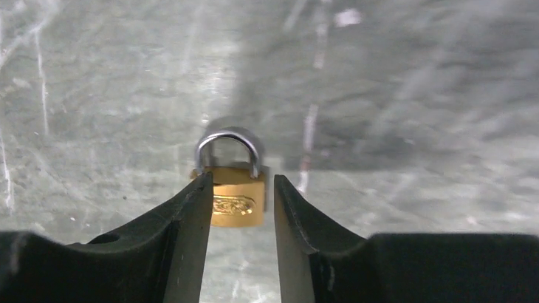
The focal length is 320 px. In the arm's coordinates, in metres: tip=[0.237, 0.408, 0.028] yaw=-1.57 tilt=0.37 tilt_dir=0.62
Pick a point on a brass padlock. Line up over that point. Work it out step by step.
Brass padlock: pixel (238, 182)
Spot straight below the gripper: (246, 169)
Gap right in the image ≈ -0.003 m
Gap up in the image ≈ -0.005 m
Image right, in the arm's axes = (cos(yaw), sin(yaw)) = (cos(-1.57), sin(-1.57)) = (0.001, -1.000)
Image up, in the arm's axes = (-sin(yaw), cos(yaw)) = (1.000, 0.001)
Move = gap right × image right + gap up × image up = -0.003 × (0.001, -1.000) + (-0.005) × (1.000, 0.001) = (-0.005, 0.003) m
Goal = tip + move = (0.237, 0.408) + (-0.005, 0.003) = (0.232, 0.411) m
Distance to move = √((-0.005)² + 0.003²) = 0.006 m
Already lined up (within 0.02 m)? 0.006 < 0.02, so yes
